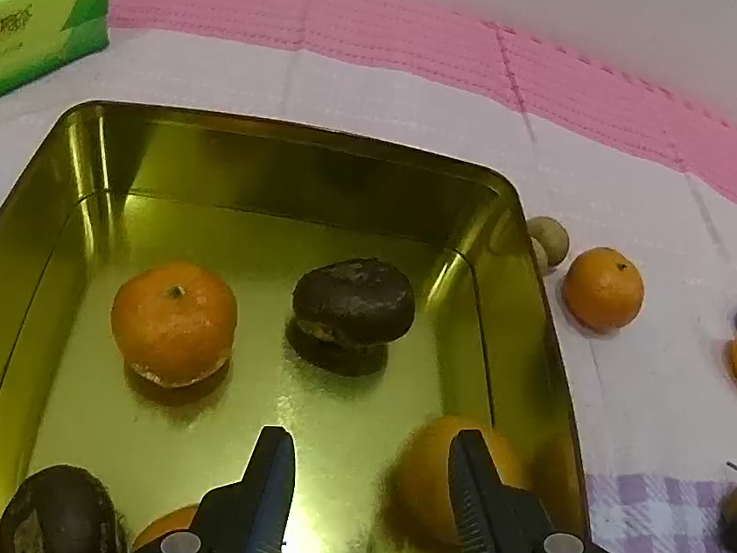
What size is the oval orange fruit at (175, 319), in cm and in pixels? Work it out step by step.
Physical size ≈ 4.0 cm
Edges: (154, 268), (200, 381)
Size in pixels = sqrt((200 - 154)^2 + (381 - 268)^2) = 122 px
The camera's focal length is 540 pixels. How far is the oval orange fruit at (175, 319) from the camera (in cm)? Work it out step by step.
Depth = focal length * physical size / size in pixels = 540 * 4.0 / 122 = 17.7 cm
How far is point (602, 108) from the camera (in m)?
0.41
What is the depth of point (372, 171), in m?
0.22
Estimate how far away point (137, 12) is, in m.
0.34
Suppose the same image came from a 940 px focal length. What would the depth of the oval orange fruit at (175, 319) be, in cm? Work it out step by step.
Depth = focal length * physical size / size in pixels = 940 * 4.0 / 122 = 30.8 cm
